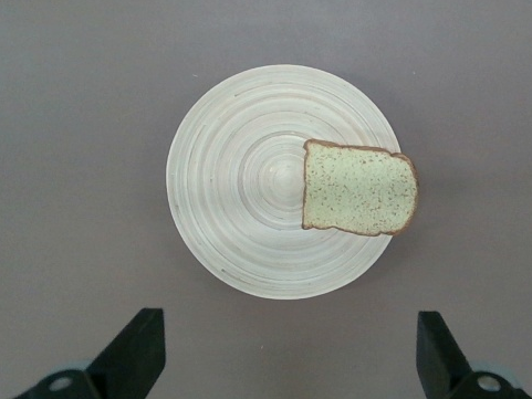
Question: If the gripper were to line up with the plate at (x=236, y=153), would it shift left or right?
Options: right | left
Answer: left

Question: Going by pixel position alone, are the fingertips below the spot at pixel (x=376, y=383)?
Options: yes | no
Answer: no

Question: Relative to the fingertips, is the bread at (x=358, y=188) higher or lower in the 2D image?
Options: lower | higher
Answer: higher

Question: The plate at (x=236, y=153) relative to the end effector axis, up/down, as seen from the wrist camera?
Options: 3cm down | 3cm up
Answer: 3cm up

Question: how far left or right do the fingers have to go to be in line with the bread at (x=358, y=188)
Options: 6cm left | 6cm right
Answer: 6cm right

